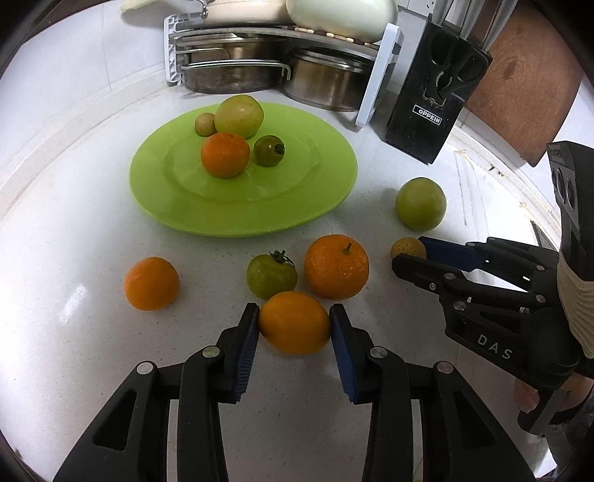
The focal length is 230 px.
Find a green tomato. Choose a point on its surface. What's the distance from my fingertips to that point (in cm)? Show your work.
Where the fingertips would meet: pixel (294, 310), depth ~ 13.1 cm
Green tomato: pixel (270, 275), depth ~ 12.3 cm
Ahead = object depth - fingertip depth = 12.3 - 13.1 = -0.8 cm
Right of the fingertips ~ -1.3 cm
Down from the fingertips ~ -2.2 cm
Straight-line distance = sqrt(ahead**2 + right**2 + down**2) = sqrt((-0.8)**2 + (-1.3)**2 + (-2.2)**2) = 2.7 cm
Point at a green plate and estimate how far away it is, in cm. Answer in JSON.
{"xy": [327, 174], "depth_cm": 19.3}
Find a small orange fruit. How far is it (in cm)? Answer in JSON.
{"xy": [293, 322], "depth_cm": 10.1}
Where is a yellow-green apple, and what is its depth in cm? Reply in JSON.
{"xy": [239, 115], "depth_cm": 18.9}
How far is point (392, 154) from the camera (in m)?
0.266
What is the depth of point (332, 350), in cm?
12.7
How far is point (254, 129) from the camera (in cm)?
21.0
